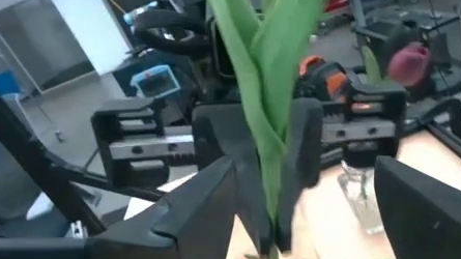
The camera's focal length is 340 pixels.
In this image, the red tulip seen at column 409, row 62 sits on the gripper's right.
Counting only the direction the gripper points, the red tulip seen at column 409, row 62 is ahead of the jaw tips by 0.223 m.
